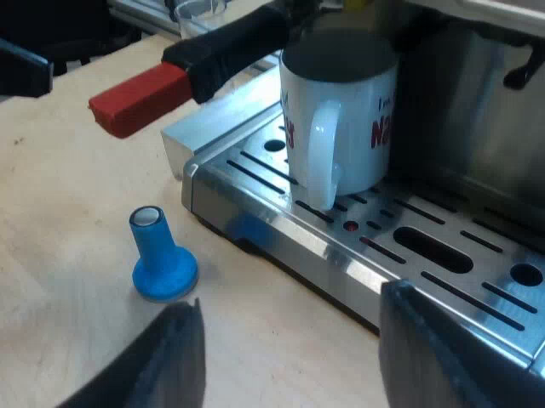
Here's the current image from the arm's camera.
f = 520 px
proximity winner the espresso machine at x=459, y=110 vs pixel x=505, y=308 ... pixel x=505, y=308
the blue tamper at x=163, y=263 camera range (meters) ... 0.389
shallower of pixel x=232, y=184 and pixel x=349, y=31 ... pixel x=349, y=31
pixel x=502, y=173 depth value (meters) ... 0.364
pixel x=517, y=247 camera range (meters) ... 0.339
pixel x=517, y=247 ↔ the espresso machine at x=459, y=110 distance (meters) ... 0.100
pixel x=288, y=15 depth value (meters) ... 0.296
